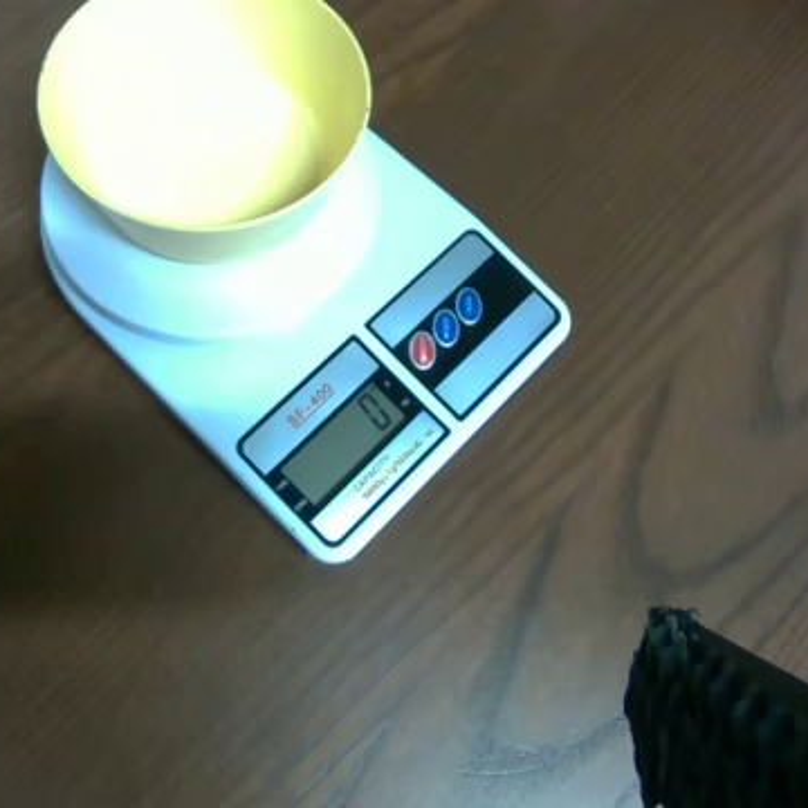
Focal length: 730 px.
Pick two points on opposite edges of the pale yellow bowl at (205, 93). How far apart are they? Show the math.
Actual span ~ 11.5 cm
Opposite edges: (43, 130), (362, 130)
Span in pixels = 362 - 43 = 319 px
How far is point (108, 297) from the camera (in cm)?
28.6
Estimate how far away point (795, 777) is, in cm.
6.7
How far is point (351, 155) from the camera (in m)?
0.251
